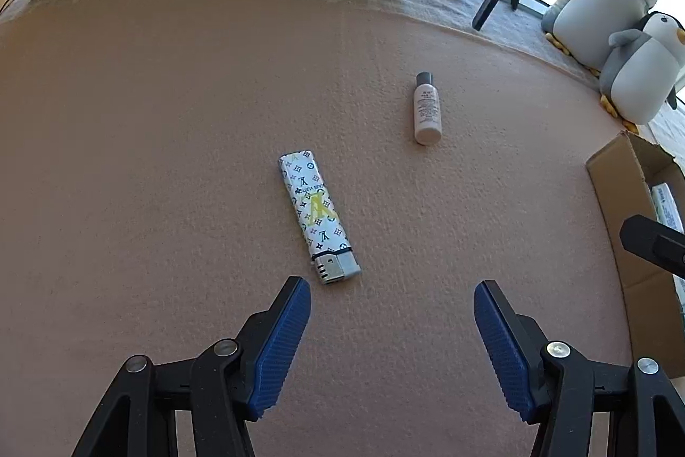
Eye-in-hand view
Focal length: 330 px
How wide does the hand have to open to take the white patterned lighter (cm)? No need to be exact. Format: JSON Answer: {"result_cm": 2}
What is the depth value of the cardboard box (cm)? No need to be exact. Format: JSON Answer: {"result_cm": 30}
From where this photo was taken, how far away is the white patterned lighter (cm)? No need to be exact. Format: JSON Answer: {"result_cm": 19}
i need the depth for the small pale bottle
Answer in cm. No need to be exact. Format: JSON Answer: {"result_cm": 25}
